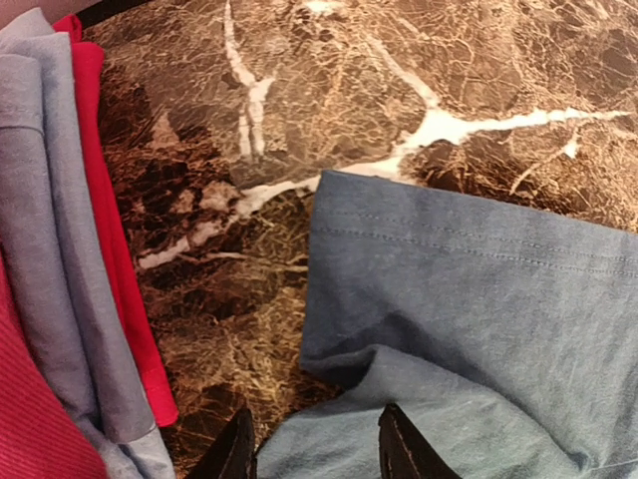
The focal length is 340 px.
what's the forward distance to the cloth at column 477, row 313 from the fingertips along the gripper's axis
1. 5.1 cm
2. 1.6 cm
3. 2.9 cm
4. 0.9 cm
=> 3. 2.9 cm
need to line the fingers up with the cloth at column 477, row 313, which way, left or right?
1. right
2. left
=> 1. right
